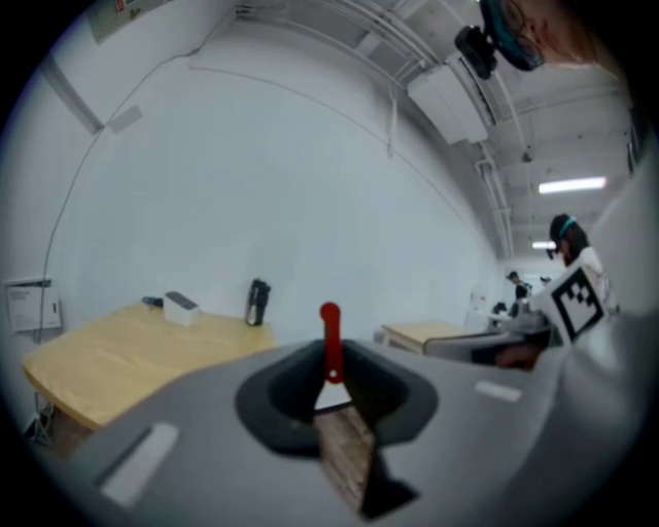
* **depth to the surface at x=284, y=140 (centimetres):** 70
* **depth to the surface at x=250, y=286 (centimetres):** 66
* **depth to the surface at x=392, y=152 (centimetres):** 109
* **depth to the surface at x=244, y=131 (centimetres):** 60
* **depth to the surface at x=464, y=291 (centimetres):** 198
* **depth to the surface at x=470, y=277 (centimetres):** 210
* **the surface at x=417, y=267 camera depth (centimetres):** 125
